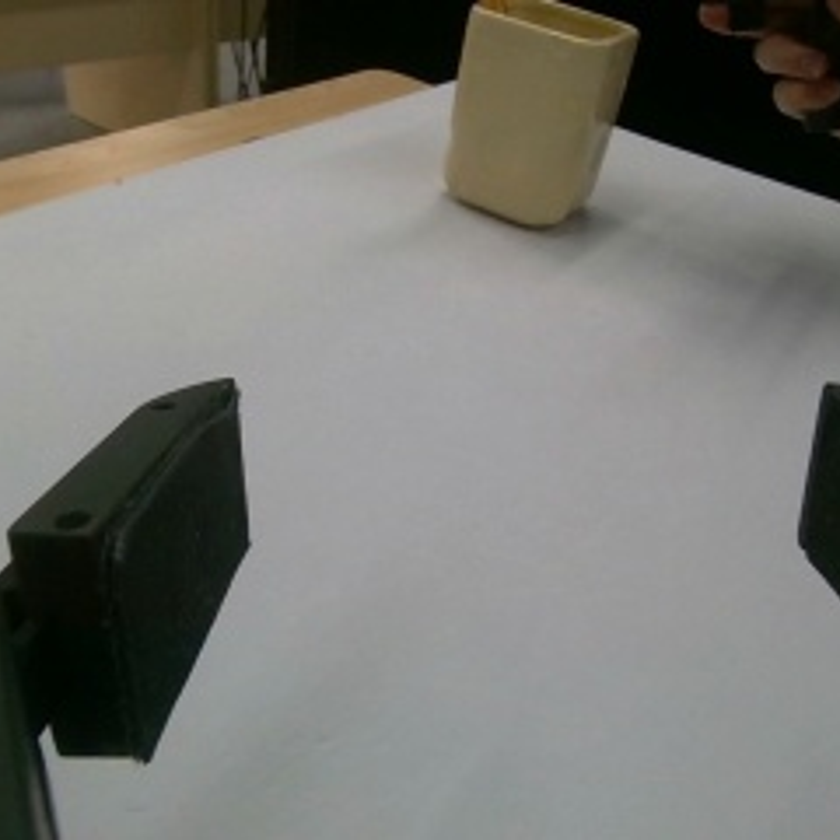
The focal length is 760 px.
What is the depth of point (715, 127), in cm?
82.9
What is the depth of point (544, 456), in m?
0.31
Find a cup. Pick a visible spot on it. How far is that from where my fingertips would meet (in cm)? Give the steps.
Where the fingertips would meet: pixel (515, 433), depth ≈ 11.2 cm
Cup: pixel (547, 54), depth ≈ 40.1 cm
Forward = object depth − fingertip depth = 40.1 − 11.2 = 28.9 cm
Right of the fingertips ≈ 4.3 cm
Down from the fingertips ≈ -19.6 cm
Straight-line distance = √(forward² + right² + down²) = √(28.9² + 4.3² + (-19.6)²) = 35.2 cm
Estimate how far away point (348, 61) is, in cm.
142.1
